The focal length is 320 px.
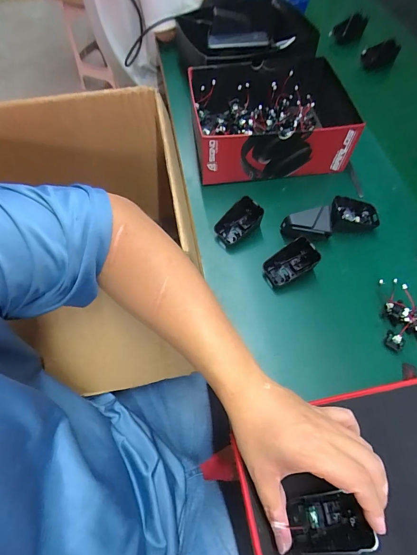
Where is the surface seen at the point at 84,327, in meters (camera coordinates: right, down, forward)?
(-0.159, 0.064, 0.405)

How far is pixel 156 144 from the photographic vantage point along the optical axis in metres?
0.60

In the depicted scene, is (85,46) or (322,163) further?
(85,46)

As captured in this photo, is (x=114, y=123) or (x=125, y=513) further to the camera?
(x=114, y=123)

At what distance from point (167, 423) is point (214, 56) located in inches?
23.92

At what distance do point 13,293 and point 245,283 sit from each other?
285 millimetres

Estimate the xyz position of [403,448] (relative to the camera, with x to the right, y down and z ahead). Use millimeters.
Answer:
(204, 179, 329)

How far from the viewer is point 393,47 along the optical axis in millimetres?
623

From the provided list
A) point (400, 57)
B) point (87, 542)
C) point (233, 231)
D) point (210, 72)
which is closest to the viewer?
point (87, 542)

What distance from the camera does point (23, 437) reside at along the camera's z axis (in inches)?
10.44

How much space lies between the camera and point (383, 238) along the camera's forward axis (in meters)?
0.45

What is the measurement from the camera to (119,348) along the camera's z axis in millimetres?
425

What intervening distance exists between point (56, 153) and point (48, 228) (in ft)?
1.36

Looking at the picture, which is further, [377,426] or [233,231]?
[233,231]

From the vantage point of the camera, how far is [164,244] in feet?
1.08

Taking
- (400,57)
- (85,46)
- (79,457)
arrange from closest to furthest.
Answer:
(79,457) → (400,57) → (85,46)

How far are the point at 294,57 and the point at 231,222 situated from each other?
0.34 m

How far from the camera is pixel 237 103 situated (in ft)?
1.81

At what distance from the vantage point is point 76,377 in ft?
1.39

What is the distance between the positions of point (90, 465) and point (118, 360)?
0.421 ft

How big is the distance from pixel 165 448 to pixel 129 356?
13.8 cm

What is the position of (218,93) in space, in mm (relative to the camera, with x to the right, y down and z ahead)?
(17, -319, 545)

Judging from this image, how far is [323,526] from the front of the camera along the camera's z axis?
0.29 m
